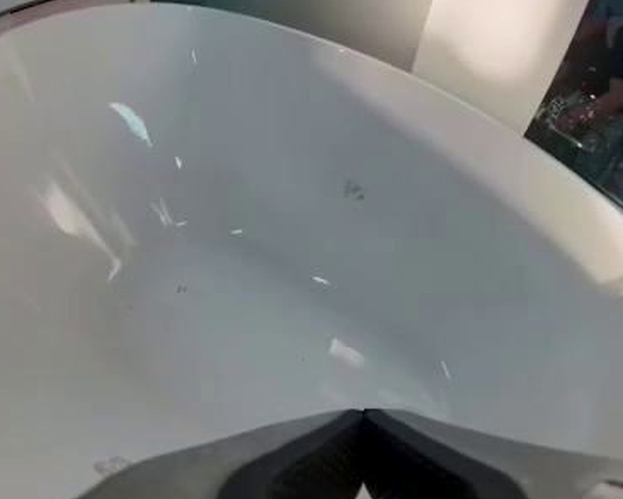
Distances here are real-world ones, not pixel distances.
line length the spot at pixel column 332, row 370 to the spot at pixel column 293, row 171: 386 mm
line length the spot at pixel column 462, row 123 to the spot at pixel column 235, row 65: 425 mm
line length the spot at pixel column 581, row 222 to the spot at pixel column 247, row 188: 599 mm
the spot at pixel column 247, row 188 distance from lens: 556 mm
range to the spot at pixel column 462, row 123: 315 mm
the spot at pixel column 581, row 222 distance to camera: 246 mm
